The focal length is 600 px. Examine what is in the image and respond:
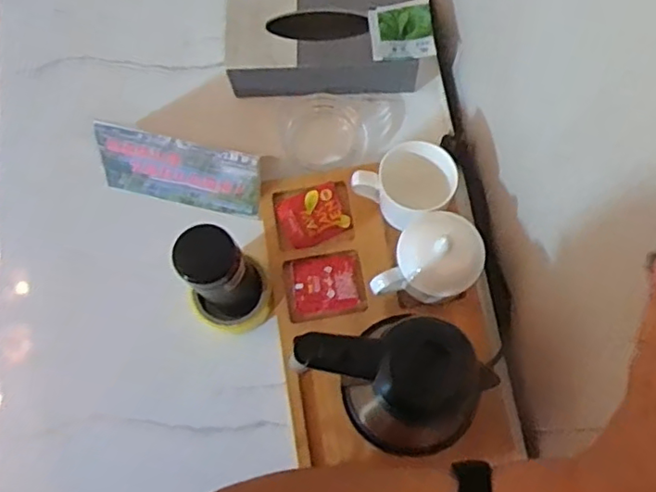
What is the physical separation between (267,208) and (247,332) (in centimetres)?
15.4

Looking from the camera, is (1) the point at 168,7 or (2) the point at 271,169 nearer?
(2) the point at 271,169

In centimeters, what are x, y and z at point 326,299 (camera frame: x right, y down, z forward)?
(-0.1, 6.4, 72.0)

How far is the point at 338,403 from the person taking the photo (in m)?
0.67

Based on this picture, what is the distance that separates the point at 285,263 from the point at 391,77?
0.28m

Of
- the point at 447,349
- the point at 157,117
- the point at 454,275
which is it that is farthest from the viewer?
the point at 157,117

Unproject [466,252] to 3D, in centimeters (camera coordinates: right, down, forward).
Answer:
(14.4, 0.7, 62.2)

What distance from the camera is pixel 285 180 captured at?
775 mm

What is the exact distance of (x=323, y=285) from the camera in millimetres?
725

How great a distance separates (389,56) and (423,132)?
0.11 metres

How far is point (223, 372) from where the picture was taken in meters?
0.75

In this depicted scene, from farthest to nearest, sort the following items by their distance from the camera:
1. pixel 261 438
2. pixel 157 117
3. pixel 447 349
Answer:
1. pixel 157 117
2. pixel 261 438
3. pixel 447 349

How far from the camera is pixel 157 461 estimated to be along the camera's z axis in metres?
0.76

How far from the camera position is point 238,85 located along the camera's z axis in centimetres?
80.5

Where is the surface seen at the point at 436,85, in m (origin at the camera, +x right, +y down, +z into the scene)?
(0.151, -0.222, 0.830)

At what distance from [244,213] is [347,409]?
0.28 m

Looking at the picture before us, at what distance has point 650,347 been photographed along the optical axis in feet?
1.11

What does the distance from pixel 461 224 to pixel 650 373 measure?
0.31 meters

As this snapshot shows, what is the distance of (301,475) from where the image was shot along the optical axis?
411 millimetres

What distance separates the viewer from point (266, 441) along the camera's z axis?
723mm

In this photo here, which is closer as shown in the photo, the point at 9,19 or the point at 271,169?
the point at 271,169

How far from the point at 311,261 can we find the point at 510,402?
0.28 meters
